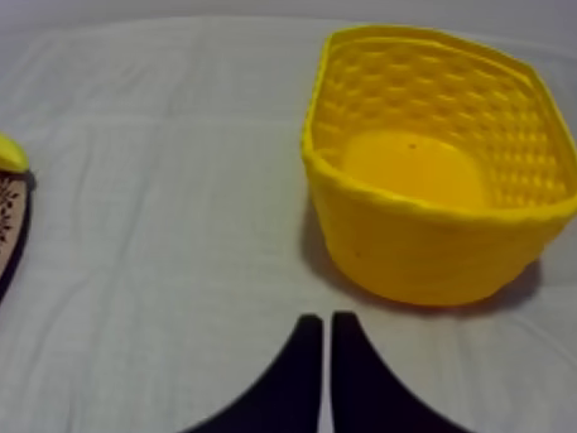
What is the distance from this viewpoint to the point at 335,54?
363 mm

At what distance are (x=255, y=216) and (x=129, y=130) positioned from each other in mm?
158

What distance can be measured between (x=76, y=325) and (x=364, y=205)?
19.4 cm

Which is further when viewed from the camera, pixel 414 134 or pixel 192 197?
pixel 414 134

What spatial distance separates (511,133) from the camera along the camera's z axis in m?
0.373

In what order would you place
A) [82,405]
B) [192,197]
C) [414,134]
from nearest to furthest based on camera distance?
[82,405], [192,197], [414,134]

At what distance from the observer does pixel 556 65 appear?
0.577 metres

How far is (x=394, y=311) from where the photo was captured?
1.006 feet

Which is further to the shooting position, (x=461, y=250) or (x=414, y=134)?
(x=414, y=134)

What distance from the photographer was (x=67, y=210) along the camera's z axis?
355mm

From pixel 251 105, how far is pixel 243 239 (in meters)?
0.166

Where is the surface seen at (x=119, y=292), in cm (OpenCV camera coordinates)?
(-11.2, 4.9, 30.7)

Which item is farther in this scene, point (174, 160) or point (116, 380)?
point (174, 160)

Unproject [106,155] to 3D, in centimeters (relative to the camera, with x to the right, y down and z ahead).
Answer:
(-15.7, -5.1, 40.0)

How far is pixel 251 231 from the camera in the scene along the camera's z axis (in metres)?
0.349

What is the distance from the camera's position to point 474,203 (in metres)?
0.378

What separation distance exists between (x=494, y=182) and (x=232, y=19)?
388 millimetres

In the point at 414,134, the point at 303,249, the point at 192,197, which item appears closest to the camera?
the point at 303,249

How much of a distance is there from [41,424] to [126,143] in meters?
0.253

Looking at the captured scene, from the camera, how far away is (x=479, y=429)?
247 mm

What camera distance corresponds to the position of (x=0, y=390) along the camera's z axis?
0.250m

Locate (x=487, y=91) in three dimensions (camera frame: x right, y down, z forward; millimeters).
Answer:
(169, -108, 386)

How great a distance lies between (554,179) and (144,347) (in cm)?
28.8
